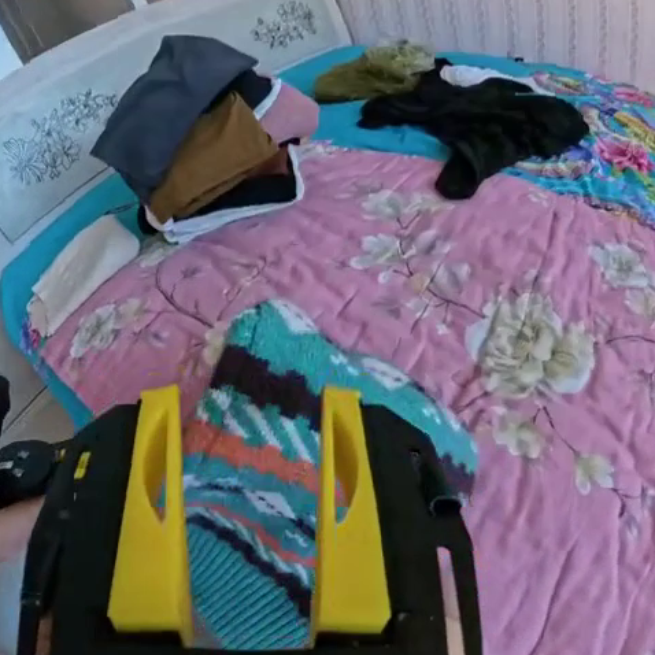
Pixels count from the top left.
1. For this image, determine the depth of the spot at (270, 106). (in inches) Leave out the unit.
25.3
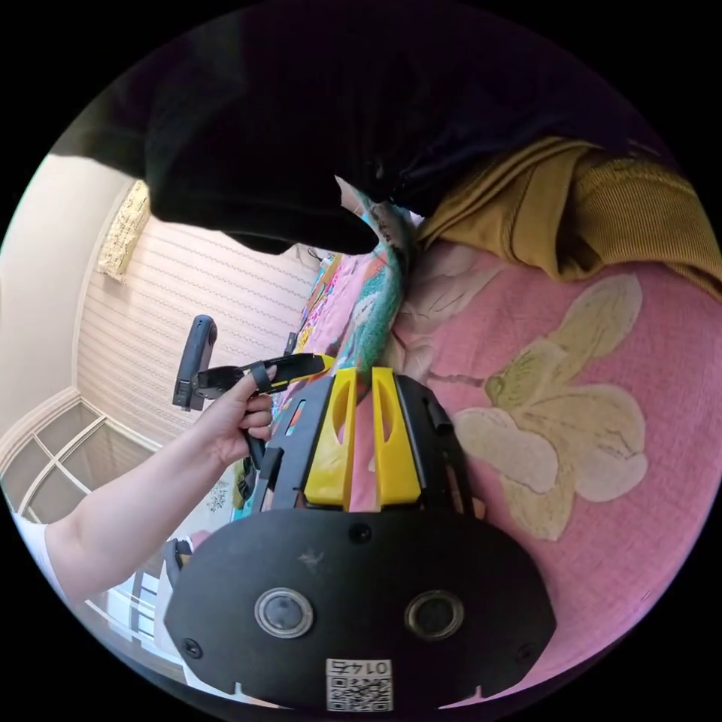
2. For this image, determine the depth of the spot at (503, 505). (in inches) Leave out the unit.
2.2
